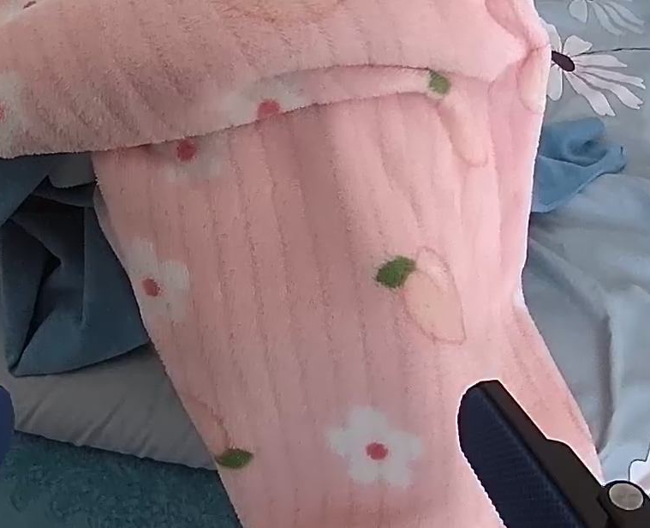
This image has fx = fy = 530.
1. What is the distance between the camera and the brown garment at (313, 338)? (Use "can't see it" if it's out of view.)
can't see it
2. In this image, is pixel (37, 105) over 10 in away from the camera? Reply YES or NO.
NO
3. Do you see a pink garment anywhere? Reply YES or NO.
YES
